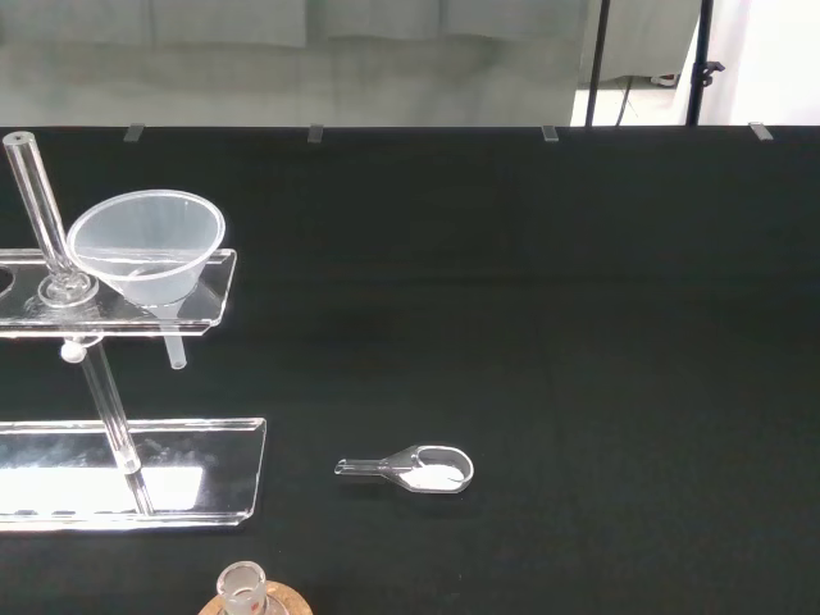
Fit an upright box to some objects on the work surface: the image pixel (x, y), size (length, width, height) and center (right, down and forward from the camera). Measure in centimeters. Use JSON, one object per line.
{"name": "clear scoop", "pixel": [420, 469], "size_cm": [10.4, 2.8, 1.9], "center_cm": [-0.4, 12.6, 60.4]}

